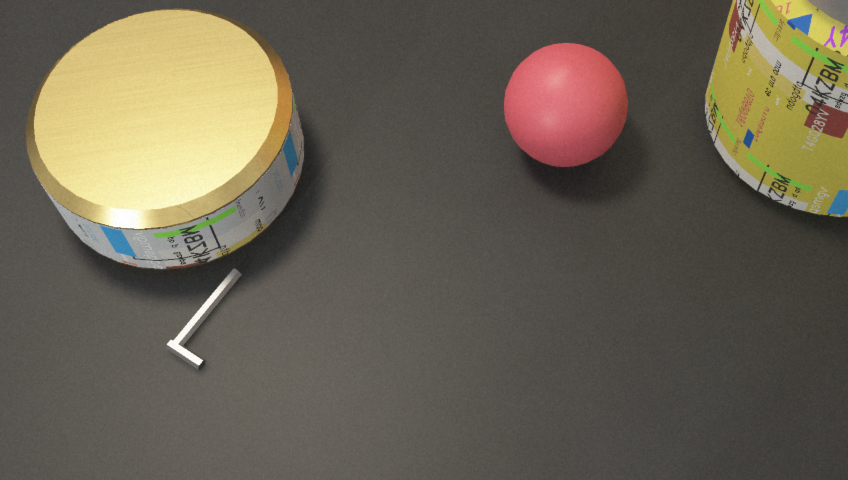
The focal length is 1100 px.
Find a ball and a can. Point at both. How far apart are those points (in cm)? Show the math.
Ball: at (565, 104), depth ≈ 33.7 cm
Can: at (167, 138), depth ≈ 33.9 cm
Difference across the image ≈ 12.3 cm
Depth difference = 33.9 − 33.7 = 0.2 cm
Straight-line distance = √(difference across the image² + depth difference²) = √(12.3² + 0.2²) = 12.3 cm
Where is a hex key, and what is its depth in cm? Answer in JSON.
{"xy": [197, 321], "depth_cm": 34.4}
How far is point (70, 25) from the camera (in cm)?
40.9
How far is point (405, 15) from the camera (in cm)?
40.3
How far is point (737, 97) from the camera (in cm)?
33.5
